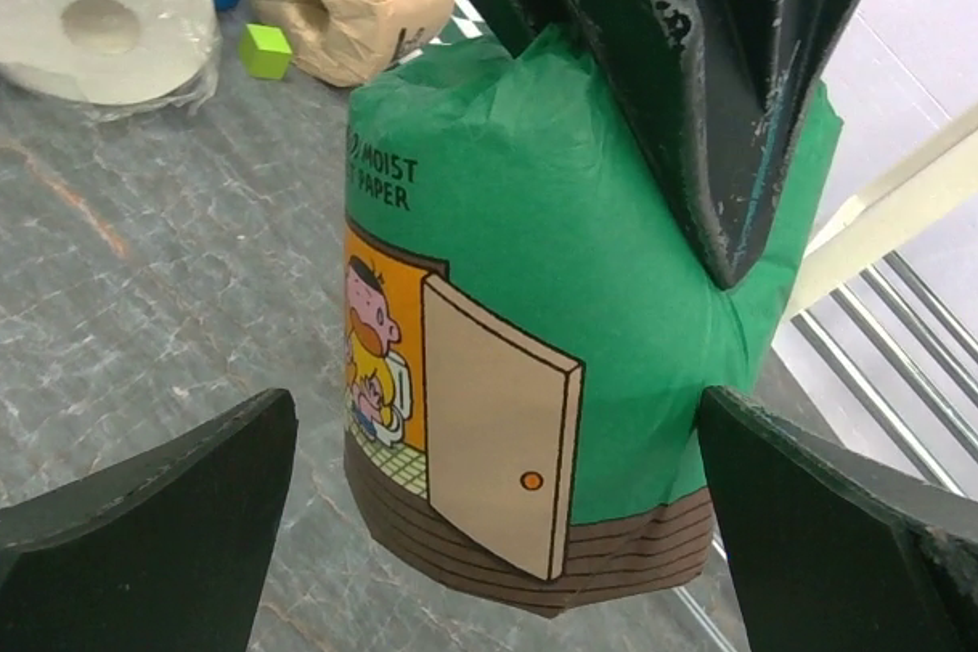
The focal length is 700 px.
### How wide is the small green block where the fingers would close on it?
It's about 35 mm across.

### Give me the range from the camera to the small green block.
That's 465 mm.

